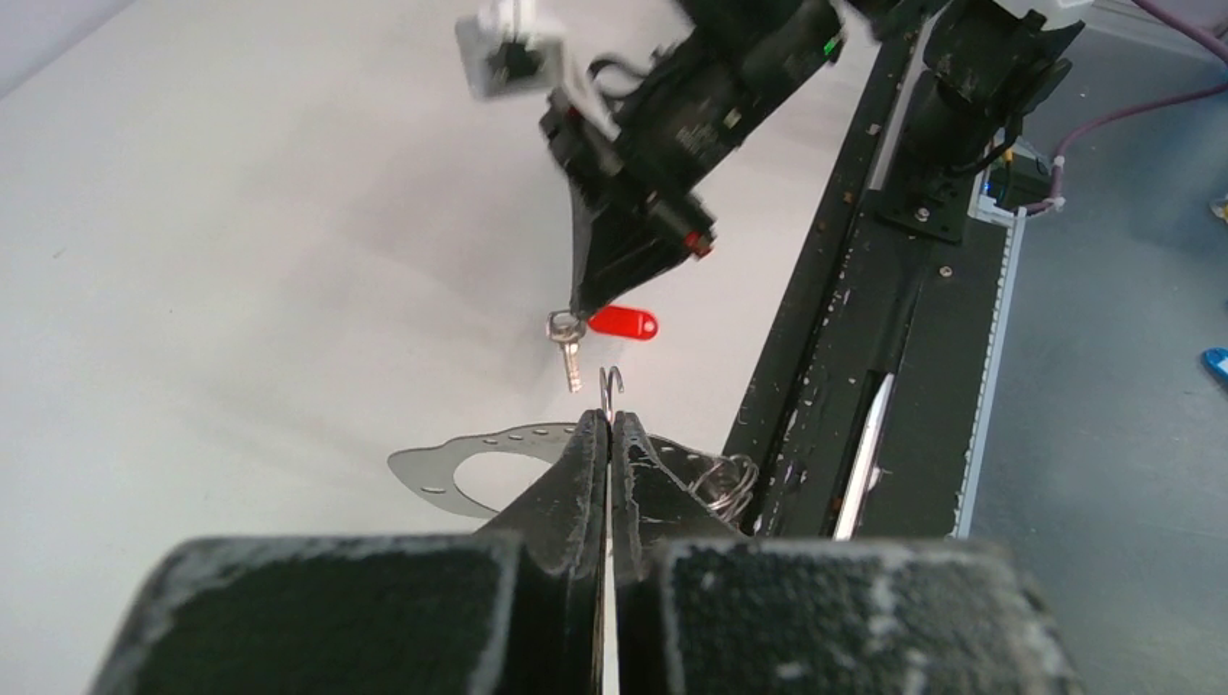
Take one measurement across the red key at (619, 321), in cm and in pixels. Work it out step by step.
Physical size ≈ 4.5 cm
Opposite edges: (590, 317), (658, 327)
Size in pixels = √((658 - 590)² + (327 - 317)²) = 69 px
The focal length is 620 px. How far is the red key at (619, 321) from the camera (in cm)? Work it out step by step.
Depth = focal length · physical size / size in pixels = 620 · 4.5 / 69 = 40.4 cm
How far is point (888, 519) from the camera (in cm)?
40.1
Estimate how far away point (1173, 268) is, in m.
0.50
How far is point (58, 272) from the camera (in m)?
0.47
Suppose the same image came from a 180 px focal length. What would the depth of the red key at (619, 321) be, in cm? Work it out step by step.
Depth = focal length · physical size / size in pixels = 180 · 4.5 / 69 = 11.7 cm
